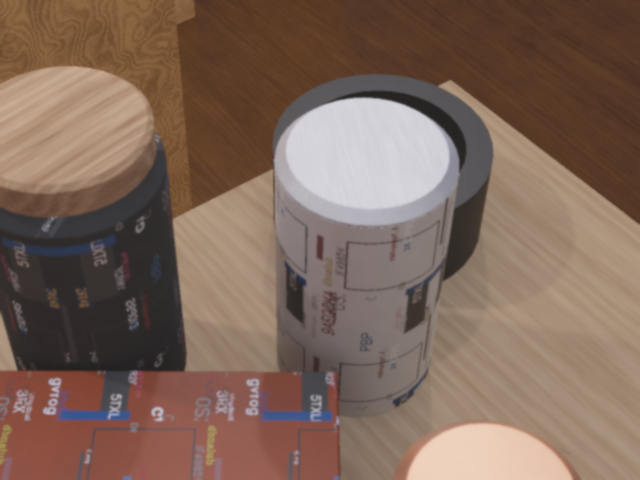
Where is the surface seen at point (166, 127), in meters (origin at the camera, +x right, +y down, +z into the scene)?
(-0.132, -0.097, 0.978)

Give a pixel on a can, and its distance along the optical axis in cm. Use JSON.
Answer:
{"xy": [362, 247], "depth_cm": 39.1}

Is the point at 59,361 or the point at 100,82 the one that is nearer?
the point at 100,82

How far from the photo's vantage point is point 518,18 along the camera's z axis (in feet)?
6.735

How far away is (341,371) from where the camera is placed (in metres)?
0.444

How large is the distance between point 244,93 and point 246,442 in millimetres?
1526

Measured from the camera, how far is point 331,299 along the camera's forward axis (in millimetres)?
414

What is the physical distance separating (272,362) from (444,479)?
19.9 cm

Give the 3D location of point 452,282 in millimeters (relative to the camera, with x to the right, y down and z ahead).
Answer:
(61, 20, 523)

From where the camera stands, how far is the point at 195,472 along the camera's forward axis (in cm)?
39.3

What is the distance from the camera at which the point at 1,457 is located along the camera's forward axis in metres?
0.396

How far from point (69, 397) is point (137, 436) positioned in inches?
1.23

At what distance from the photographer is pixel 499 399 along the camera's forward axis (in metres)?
0.479

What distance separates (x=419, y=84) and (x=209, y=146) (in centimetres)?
127.8

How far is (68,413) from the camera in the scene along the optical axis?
0.409 m

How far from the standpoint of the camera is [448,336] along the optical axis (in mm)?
501

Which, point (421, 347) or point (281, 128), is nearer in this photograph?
point (421, 347)

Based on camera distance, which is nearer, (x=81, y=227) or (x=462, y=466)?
(x=462, y=466)
